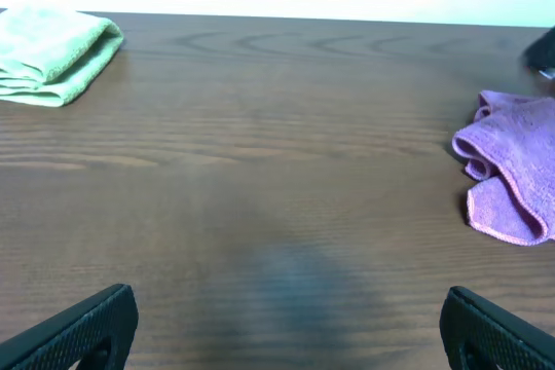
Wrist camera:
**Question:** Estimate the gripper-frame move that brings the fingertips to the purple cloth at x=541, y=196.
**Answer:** 8.6 inches right / 2.4 inches down / 7.1 inches forward

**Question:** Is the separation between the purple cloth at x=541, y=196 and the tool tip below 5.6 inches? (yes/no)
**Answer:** no

